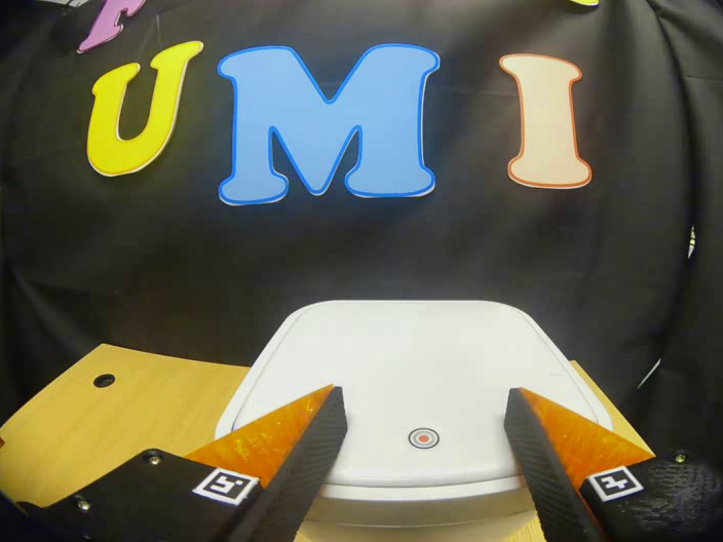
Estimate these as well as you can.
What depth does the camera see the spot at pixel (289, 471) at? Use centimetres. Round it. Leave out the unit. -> 9
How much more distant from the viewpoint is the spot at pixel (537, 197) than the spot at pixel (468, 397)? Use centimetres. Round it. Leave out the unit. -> 29
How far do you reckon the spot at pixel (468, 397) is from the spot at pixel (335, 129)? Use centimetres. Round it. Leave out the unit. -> 44
